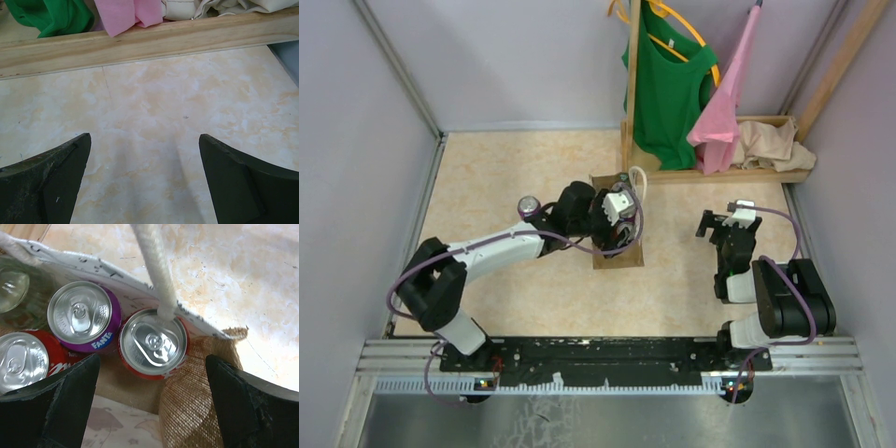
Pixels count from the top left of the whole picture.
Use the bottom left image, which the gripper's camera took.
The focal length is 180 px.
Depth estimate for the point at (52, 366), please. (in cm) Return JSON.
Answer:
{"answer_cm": 14.9}
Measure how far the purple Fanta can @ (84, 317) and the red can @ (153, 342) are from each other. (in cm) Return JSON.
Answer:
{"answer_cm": 6.2}
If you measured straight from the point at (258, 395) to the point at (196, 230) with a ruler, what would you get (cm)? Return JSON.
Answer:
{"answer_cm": 28.9}
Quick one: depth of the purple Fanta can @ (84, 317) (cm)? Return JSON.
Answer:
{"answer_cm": 15.1}
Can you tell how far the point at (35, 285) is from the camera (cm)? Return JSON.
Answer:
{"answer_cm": 15.3}
